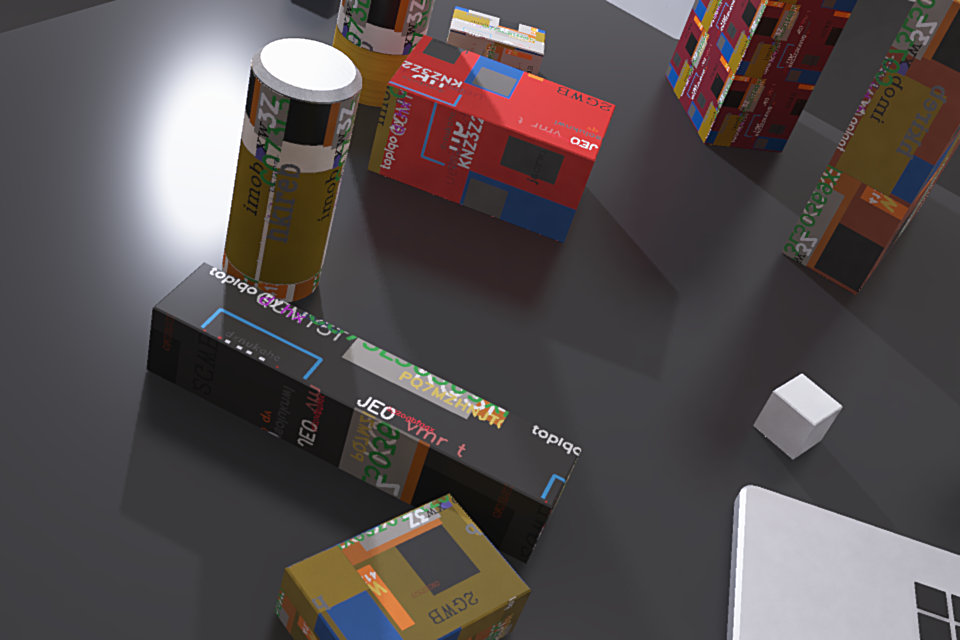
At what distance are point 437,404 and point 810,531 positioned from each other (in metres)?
0.20

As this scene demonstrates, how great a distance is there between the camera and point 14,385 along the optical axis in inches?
21.48

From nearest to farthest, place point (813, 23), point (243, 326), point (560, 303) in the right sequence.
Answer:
point (243, 326) → point (560, 303) → point (813, 23)

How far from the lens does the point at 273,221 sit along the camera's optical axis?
590 mm

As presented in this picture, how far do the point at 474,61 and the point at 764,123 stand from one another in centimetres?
25.0

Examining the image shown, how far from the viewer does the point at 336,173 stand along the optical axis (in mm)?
587

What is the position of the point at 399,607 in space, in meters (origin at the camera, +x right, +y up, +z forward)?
(-0.032, -0.114, 0.471)

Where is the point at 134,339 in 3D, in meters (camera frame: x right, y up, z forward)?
(-0.171, -0.010, 0.587)

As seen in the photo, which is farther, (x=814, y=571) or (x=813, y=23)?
(x=813, y=23)

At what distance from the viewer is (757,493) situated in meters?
0.60

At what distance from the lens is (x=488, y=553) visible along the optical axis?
502 mm

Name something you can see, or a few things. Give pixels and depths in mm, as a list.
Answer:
- box (498, 39): 856 mm

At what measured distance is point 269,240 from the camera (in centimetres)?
59.8

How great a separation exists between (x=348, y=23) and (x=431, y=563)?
41.6 cm

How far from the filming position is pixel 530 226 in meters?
0.74

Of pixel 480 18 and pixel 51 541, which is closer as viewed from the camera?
pixel 51 541

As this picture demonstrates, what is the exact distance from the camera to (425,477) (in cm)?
53.8

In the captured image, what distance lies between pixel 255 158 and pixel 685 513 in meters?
0.28
